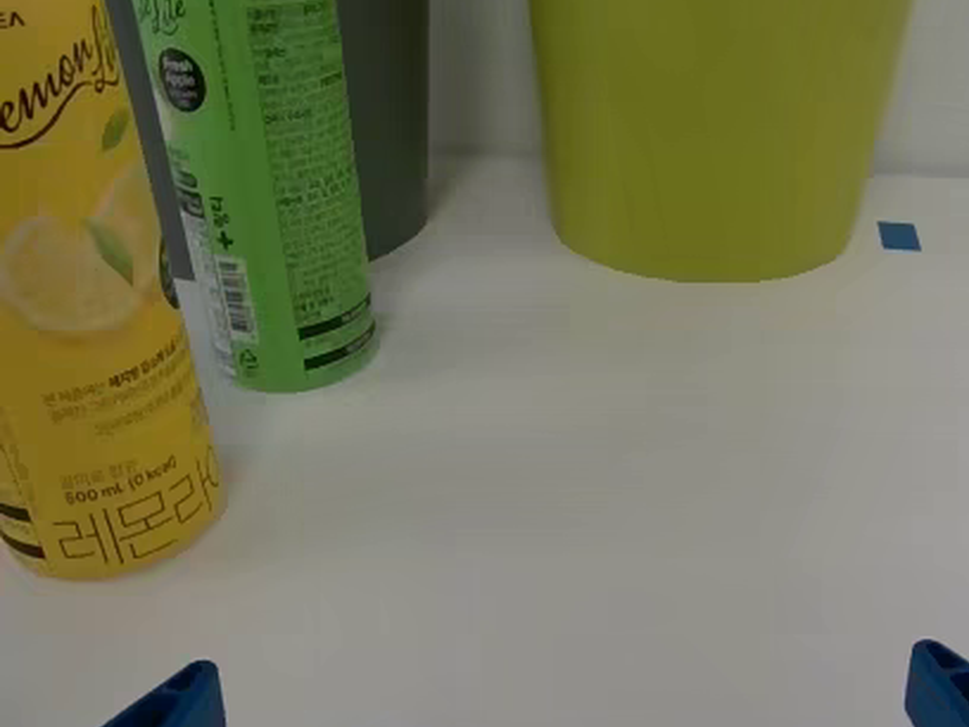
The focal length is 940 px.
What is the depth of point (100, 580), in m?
0.267
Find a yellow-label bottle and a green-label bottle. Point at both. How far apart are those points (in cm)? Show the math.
Yellow-label bottle: pixel (89, 310), depth ≈ 22.7 cm
Green-label bottle: pixel (248, 110), depth ≈ 29.5 cm
Gap across the image ≈ 7.2 cm
Depth gap = 29.5 - 22.7 = 6.8 cm
Straight-line distance = √(gap across the image² + depth gap²) = √(7.2² + 6.8²) = 9.9 cm
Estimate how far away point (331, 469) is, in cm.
31.3
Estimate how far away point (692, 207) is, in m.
0.415
